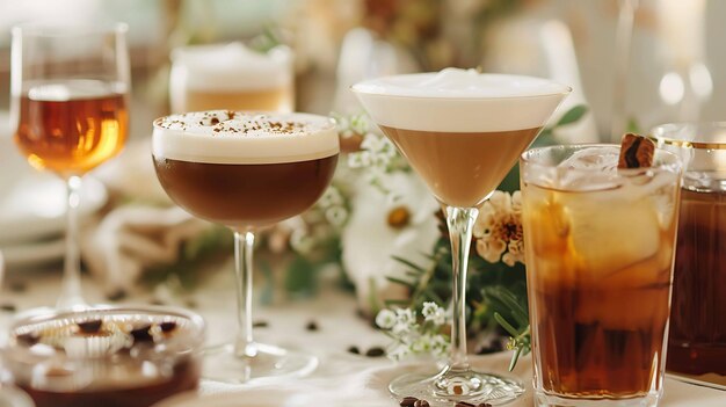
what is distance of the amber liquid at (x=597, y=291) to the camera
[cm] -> 86.6
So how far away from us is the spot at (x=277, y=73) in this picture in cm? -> 129.7
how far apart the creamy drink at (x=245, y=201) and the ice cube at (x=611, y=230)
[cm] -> 22.6
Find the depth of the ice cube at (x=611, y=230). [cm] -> 85.8
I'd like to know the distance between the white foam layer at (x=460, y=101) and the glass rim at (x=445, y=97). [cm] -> 0.8
